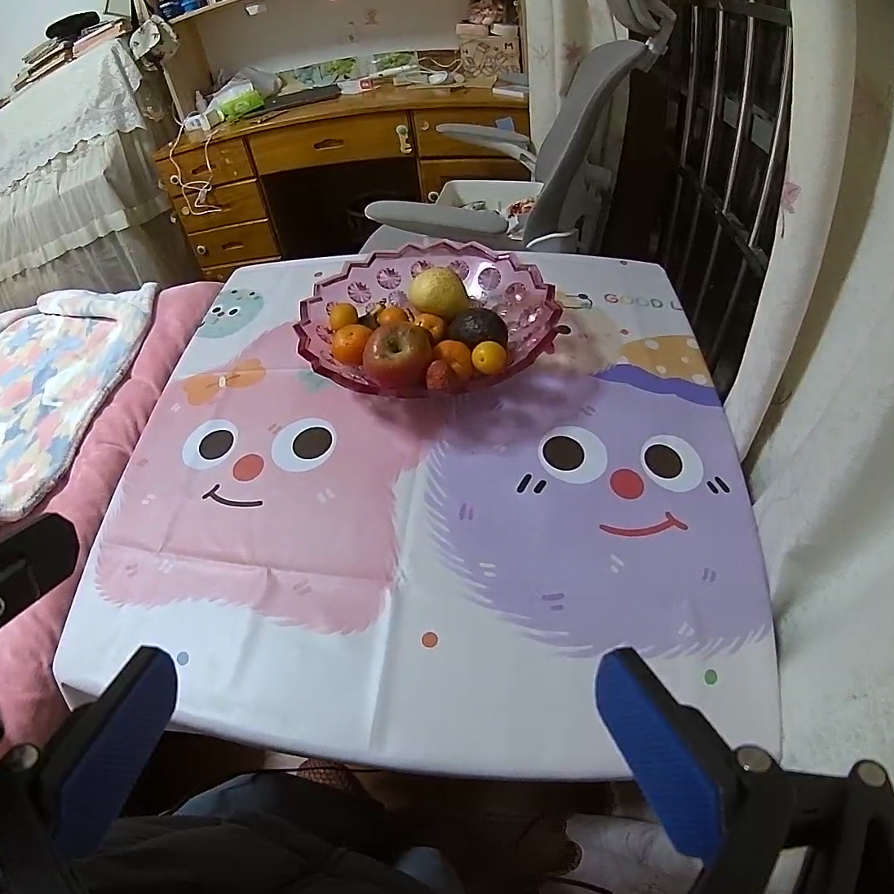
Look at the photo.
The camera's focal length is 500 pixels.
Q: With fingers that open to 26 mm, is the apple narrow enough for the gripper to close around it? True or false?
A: false
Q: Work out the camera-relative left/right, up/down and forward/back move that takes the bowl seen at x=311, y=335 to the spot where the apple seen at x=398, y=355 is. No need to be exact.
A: right 89 mm, down 42 mm, back 62 mm
